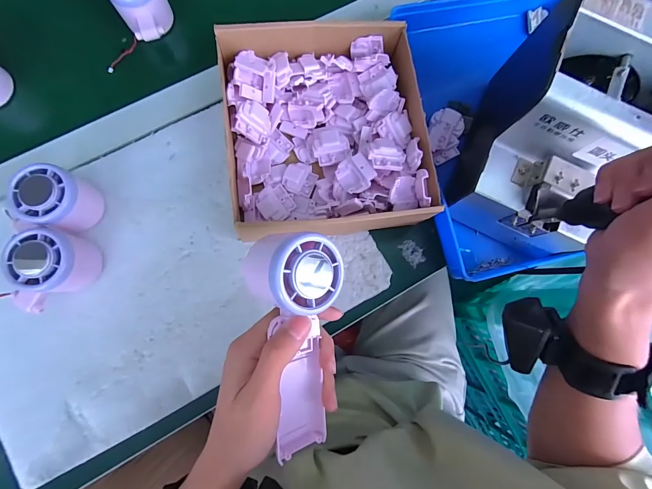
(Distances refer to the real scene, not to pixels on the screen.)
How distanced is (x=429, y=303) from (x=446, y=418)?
22.3 cm

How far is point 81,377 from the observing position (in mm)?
317

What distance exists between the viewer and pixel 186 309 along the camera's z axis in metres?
0.34

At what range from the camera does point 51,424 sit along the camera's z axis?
312 mm

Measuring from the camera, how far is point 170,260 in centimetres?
34.2

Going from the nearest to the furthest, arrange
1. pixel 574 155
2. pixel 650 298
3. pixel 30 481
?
pixel 650 298 < pixel 574 155 < pixel 30 481

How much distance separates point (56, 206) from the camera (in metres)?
0.29

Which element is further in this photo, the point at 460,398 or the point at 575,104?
the point at 460,398

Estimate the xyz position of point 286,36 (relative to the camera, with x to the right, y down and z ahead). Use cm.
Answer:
(-4.1, -21.7, 33.9)

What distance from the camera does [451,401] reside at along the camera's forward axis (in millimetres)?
511

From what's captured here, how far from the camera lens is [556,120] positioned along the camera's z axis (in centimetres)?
25.3

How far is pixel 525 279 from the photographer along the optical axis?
0.50 meters

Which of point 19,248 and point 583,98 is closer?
point 583,98

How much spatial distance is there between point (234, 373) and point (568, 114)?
310 millimetres

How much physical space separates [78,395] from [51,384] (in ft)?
0.09

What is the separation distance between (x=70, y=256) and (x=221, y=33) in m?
0.25

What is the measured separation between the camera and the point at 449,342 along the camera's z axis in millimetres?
534

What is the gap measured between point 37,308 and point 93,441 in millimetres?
139

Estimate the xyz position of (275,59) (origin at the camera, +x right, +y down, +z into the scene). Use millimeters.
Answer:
(-52, -190, 335)

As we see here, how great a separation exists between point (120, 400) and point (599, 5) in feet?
1.76

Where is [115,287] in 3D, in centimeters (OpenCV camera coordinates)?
(-21.7, 4.4, 33.5)

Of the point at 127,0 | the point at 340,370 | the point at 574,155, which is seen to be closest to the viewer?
the point at 574,155

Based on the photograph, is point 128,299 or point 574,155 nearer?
point 574,155
